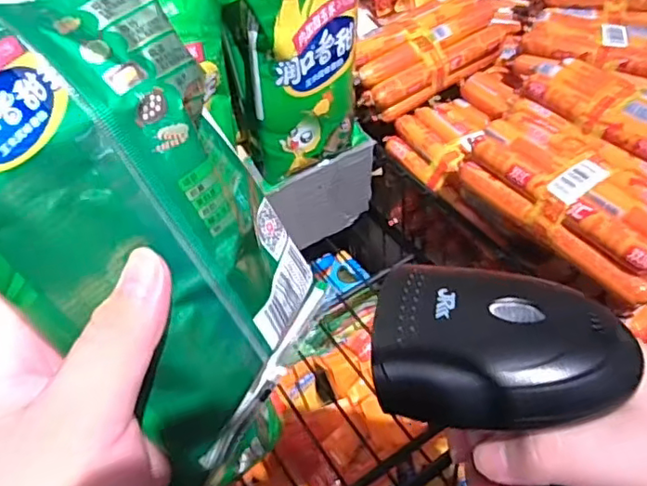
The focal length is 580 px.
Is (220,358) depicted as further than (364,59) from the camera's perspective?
No

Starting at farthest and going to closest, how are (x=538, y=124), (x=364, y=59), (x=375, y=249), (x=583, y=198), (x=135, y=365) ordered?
(x=375, y=249), (x=364, y=59), (x=538, y=124), (x=583, y=198), (x=135, y=365)

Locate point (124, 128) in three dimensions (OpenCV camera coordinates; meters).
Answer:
(-0.061, -0.036, 0.183)

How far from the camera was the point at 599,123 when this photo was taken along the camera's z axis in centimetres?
42.4

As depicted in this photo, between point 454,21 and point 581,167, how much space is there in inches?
8.55

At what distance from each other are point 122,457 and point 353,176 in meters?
0.405

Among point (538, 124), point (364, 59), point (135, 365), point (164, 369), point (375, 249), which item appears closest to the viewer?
point (135, 365)

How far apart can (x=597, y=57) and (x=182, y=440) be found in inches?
17.94

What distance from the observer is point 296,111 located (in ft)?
1.475

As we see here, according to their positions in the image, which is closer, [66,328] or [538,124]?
[66,328]

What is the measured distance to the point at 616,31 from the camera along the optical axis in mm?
502

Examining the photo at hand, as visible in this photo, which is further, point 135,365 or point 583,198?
point 583,198

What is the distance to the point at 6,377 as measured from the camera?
187mm

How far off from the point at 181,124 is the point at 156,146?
0.011 metres

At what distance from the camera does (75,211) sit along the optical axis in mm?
182

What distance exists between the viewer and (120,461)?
0.566ft

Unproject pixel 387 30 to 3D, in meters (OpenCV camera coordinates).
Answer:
(0.059, -0.195, 0.521)

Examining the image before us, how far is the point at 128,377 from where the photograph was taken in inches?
7.06

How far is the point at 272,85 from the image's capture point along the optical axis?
43.2cm

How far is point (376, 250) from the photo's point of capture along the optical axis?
0.652m

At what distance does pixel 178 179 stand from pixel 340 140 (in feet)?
1.035

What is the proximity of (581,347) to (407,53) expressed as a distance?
1.251 feet

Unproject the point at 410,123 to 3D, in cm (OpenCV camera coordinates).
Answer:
(8.0, -10.9, 51.8)
